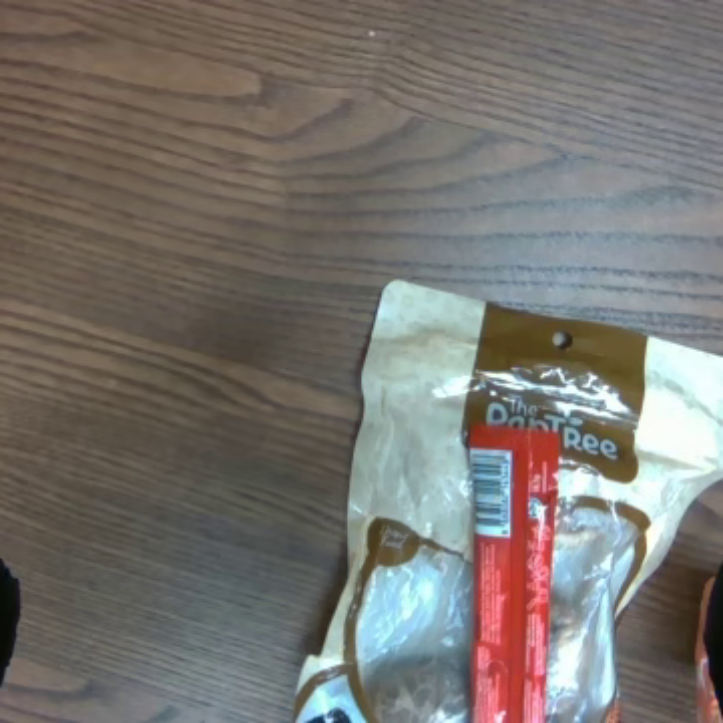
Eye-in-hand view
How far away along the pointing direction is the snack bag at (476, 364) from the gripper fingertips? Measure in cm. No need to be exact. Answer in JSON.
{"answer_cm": 17}
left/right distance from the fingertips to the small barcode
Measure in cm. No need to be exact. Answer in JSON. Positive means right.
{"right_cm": 5}
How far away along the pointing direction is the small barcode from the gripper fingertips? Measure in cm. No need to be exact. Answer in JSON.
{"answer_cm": 14}
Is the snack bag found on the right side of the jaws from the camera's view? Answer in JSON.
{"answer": true}
